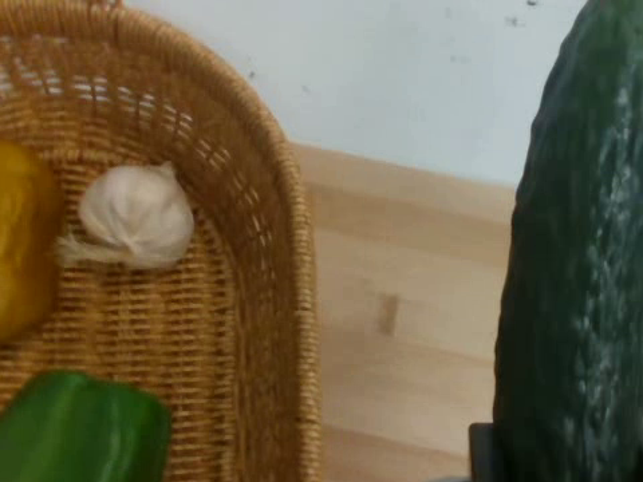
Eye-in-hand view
Q1. what is distance between the garlic bulb located at x=135, y=213 and the green pepper located at x=74, y=475
[cm] Leave out the unit.
A1. 11.7

Q2. What's the garlic bulb's width, in cm? Leave out the unit.
A2. 5.0

Q3. depth from camera for the green pepper
[cm] Leave out the unit.
A3. 32.3

Q4. What's the z-distance of the garlic bulb from the camera, in cm? Leave out the unit.
A4. 36.3

